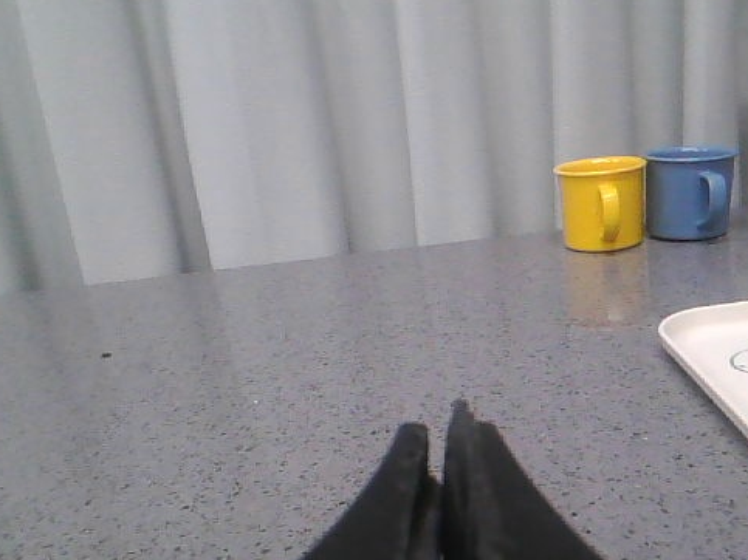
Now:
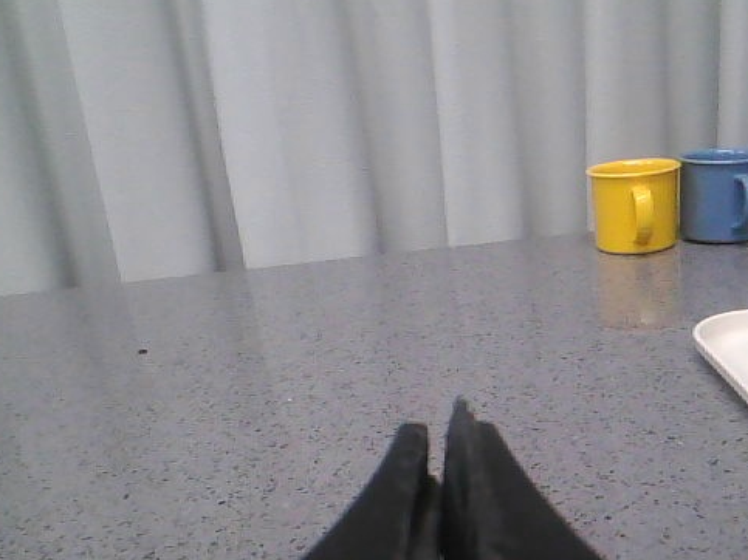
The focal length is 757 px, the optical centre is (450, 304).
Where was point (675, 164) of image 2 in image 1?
[641, 162]
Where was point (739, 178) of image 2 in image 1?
[703, 176]
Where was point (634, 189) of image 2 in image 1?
[601, 187]
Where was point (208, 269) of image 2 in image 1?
[173, 271]
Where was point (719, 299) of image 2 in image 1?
[684, 295]
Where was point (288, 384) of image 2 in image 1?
[255, 386]
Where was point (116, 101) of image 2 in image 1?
[77, 100]
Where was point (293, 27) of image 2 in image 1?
[257, 25]
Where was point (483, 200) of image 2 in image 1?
[452, 199]
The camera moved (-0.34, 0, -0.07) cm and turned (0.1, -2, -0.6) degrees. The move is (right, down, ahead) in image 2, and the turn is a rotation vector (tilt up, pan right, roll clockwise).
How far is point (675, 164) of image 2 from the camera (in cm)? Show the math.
In image 1: (641, 162)
Lens distortion: small
Corrected for the turn = (641, 162) rotated by (-0.1, 2, 0.6) degrees = (671, 164)
Shift in x = 671 - 675 = -4 px, too small to triangulate
Depth by eye ≈ 63.7 cm
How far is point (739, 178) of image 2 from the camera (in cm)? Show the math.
In image 1: (703, 176)
Lens distortion: small
Corrected for the turn = (703, 176) rotated by (-0.1, 2, 0.6) degrees = (734, 179)
Shift in x = 734 - 739 = -5 px, too small to triangulate
Depth by eye ≈ 60.6 cm
